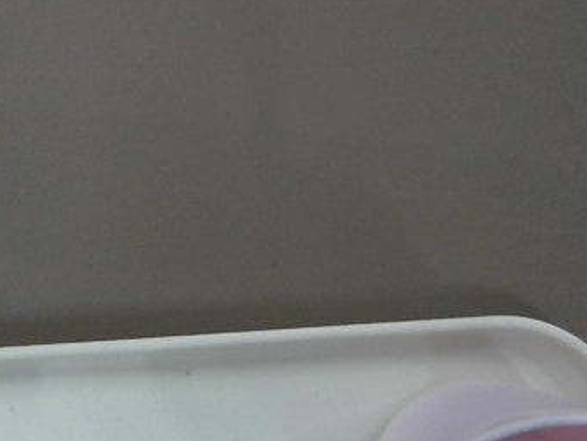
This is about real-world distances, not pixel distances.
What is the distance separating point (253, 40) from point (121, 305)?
83 millimetres

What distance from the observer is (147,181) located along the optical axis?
0.22 m

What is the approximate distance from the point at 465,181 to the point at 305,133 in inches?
1.82

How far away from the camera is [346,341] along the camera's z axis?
22.0 centimetres

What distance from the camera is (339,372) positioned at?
22.2cm

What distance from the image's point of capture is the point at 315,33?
223 millimetres

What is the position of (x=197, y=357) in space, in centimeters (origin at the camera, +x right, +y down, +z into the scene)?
(-2.7, 3.8, 22.2)

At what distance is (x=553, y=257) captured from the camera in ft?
0.73

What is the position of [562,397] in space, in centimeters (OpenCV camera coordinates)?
(7.3, 4.8, 22.1)

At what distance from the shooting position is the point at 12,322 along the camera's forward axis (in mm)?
224

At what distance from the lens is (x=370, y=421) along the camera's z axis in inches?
8.75

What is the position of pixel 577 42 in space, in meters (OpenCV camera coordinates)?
(0.079, -0.049, 0.222)

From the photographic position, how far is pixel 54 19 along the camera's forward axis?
22.4 cm

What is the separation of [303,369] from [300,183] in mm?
51

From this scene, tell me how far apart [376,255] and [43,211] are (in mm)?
94

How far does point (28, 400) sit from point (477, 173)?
0.14 metres

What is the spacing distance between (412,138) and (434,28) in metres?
0.03

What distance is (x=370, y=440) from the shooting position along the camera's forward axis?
0.729 ft
